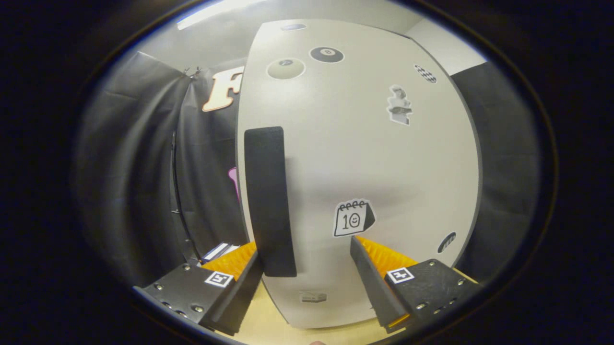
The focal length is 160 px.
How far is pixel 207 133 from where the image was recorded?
1.977 ft

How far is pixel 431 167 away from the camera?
0.153m

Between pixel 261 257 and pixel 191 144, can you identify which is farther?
pixel 191 144

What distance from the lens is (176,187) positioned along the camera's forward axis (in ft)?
1.897

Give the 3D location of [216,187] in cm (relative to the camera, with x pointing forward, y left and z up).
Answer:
(61.5, 42.2, -4.6)

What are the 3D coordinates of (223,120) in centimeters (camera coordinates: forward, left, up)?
(59.8, 40.3, 30.5)

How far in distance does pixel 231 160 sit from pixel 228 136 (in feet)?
0.426

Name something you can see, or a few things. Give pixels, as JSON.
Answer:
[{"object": "dark upright handle", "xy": [268, 201]}, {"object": "closed white cabinet door", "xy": [374, 163]}, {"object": "upright white cabinet", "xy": [355, 158]}]

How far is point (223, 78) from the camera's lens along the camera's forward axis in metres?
0.576

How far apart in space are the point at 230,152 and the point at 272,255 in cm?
62.3

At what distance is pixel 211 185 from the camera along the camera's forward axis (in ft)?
2.014

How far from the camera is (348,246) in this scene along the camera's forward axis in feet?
0.482

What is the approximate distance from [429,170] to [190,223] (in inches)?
35.85

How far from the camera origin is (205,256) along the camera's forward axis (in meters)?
0.367

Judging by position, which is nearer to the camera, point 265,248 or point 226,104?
point 265,248

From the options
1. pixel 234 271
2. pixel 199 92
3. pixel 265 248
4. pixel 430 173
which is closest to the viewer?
pixel 234 271

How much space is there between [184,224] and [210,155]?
1.433ft

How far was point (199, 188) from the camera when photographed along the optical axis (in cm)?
60.8
